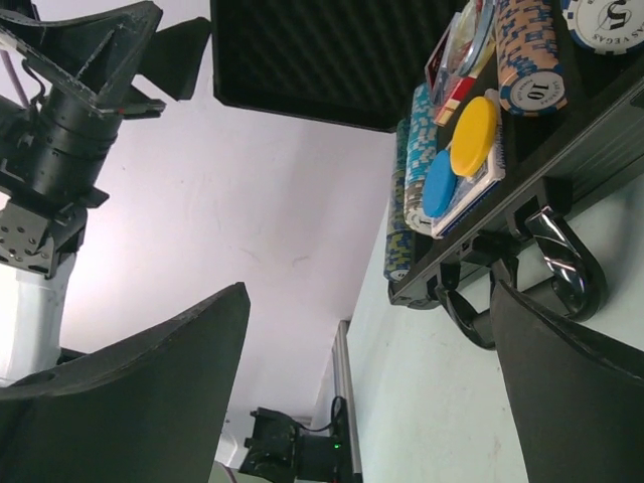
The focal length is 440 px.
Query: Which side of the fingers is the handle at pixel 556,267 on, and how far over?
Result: right 3.7 inches
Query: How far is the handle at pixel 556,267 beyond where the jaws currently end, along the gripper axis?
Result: about 1.8 inches
